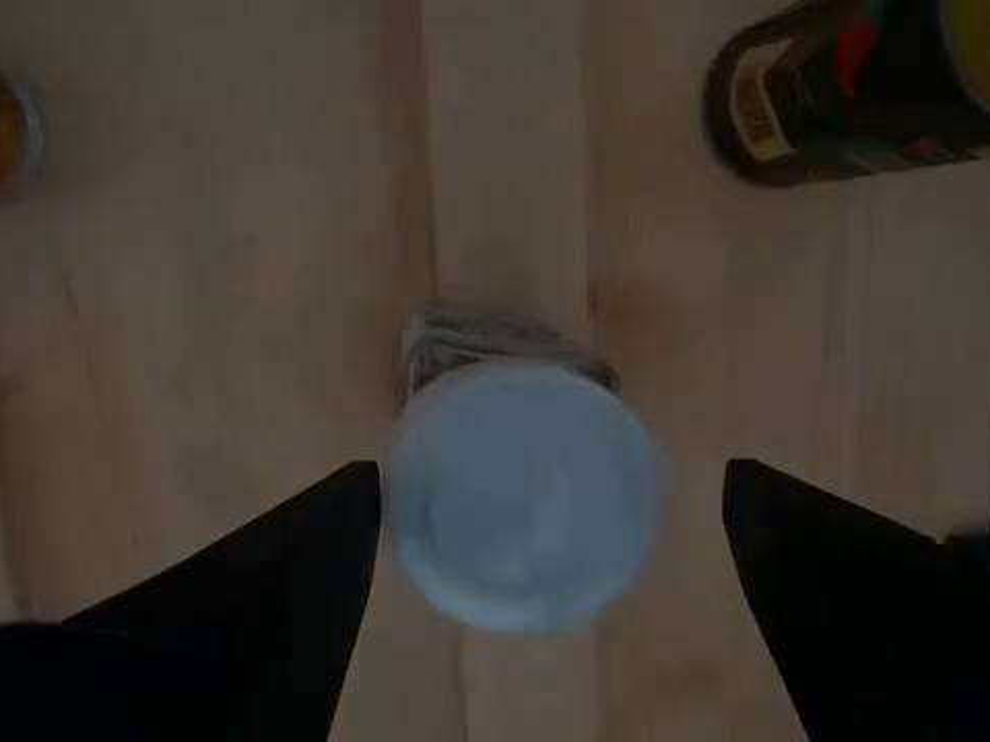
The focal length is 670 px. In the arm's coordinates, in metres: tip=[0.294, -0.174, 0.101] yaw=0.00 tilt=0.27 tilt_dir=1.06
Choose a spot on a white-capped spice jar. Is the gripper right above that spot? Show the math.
White-capped spice jar: at (522, 497)
Where the gripper would land: (557, 492)
Error right in the picture ≈ -0.005 m
Error up in the picture ≈ -0.001 m
Picture right, in the arm's axes = (cos(yaw), sin(yaw)) = (cos(0.00), sin(0.00)) = (1.000, 0.000)
Picture up, in the arm's axes = (-sin(yaw), cos(yaw)) = (0.000, 1.000)
Move = error right * picture right + error up * picture up = -0.005 * (1.000, 0.000) + (-0.001) * (0.000, 1.000) = (-0.005, -0.001) m
Goal = tip + move = (0.294, -0.174) + (-0.005, -0.001) = (0.289, -0.175) m
Distance to move = sqrt((-0.005)^2 + (-0.001)^2) = 0.005 m
Lined up (within 0.02 m)? 0.005 < 0.02, so yes
